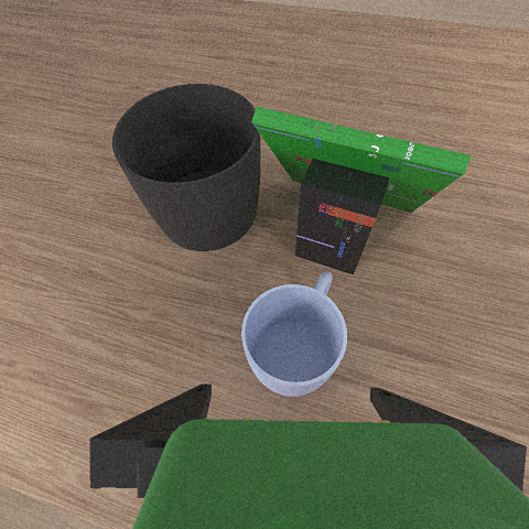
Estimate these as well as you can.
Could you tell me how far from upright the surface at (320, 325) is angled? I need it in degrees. 6 degrees.
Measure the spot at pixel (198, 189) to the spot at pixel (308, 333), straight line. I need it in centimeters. 17 centimeters.
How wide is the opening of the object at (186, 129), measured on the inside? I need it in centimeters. 13 centimeters.
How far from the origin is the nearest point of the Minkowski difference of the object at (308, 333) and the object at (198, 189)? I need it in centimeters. 9 centimeters.
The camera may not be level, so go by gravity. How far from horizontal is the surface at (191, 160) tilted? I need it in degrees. 83 degrees.
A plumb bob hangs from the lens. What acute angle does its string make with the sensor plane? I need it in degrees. 60 degrees.
